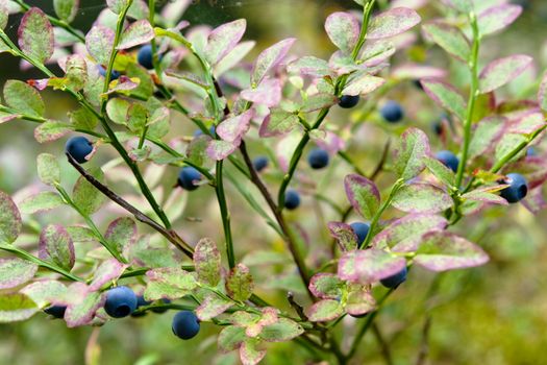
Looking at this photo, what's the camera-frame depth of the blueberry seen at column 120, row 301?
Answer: 26.5 cm
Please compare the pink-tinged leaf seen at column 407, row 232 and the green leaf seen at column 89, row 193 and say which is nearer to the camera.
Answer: The pink-tinged leaf
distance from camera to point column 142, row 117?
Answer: 27.9 cm
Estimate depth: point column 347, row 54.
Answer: 27.2 cm
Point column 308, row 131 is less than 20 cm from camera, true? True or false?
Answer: False
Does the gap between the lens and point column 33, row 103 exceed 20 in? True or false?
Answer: False
